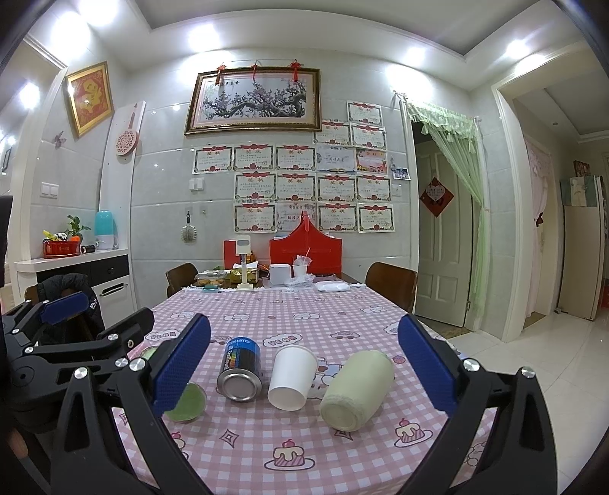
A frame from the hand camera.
[request] Which has the lower depth value, the pink checked tabletop at pixel (343,316) or the pale green flocked cup at pixel (358,390)?
[reply] The pale green flocked cup.
[request] I'd like the distance from the camera to the white paper cup at pixel (292,377).
[reply] Roughly 0.28 metres.
[request] How far away from the viewer does the surface at (172,173) sit?
[reply] Roughly 1.38 metres.
